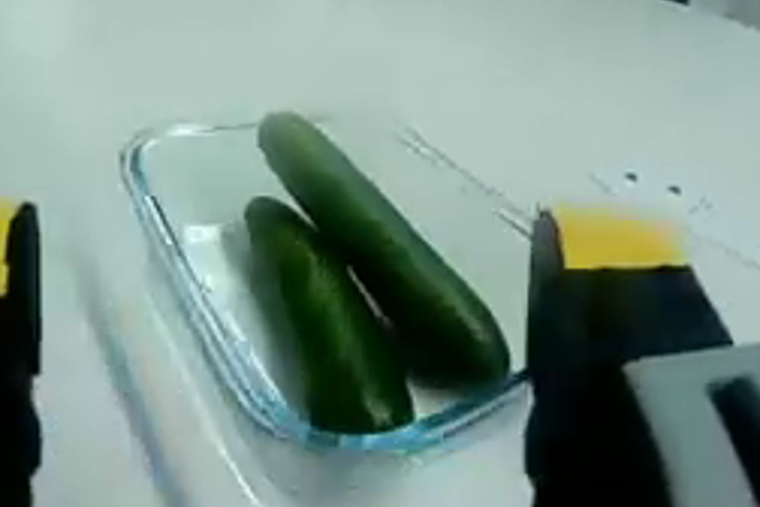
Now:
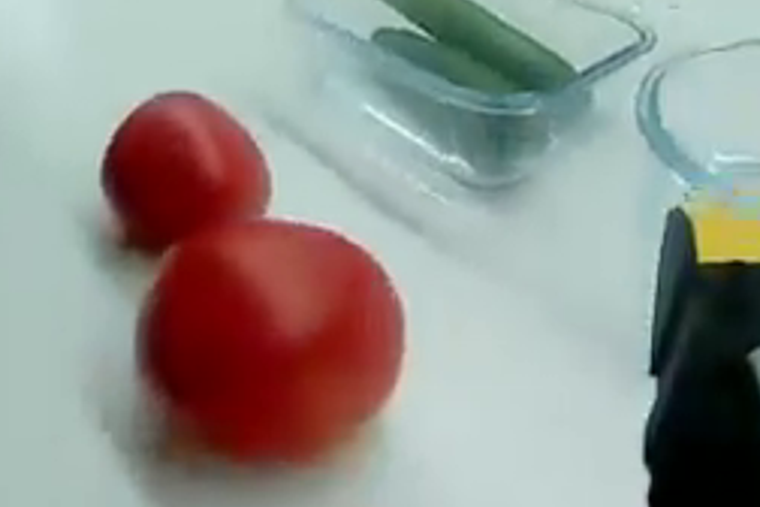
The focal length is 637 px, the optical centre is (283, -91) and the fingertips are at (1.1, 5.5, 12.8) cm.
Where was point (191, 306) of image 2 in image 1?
out of view
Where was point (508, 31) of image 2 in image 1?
[410, 244]
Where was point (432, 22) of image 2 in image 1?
[317, 211]
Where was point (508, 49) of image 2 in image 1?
[401, 276]
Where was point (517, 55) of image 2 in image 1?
[411, 286]
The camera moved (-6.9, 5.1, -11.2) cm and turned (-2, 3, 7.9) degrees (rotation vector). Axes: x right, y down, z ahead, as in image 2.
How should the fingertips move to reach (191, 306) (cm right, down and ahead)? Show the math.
Match in image 1: out of view, so can't triangulate
Estimated depth ≈ 13.3 cm
Right of the camera ≈ -2.3 cm
Down from the camera ≈ 9.7 cm
Offset = (right, down, depth) − fingertips = (-2.3, 9.7, 13.3) − (1.1, 5.5, 12.8) = (-3.4, 4.2, 0.5) cm
Between the fingers? no
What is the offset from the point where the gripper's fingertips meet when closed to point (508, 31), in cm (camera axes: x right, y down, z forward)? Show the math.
Match in image 1: (410, 244)
Lens distortion: too large to triangulate
Estimated depth ≈ 34.2 cm
Right of the camera ≈ 12.8 cm
Down from the camera ≈ 6.9 cm
Offset = (right, down, depth) − fingertips = (12.8, 6.9, 34.2) − (1.1, 5.5, 12.8) = (11.7, 1.4, 21.4) cm
Between the fingers? no
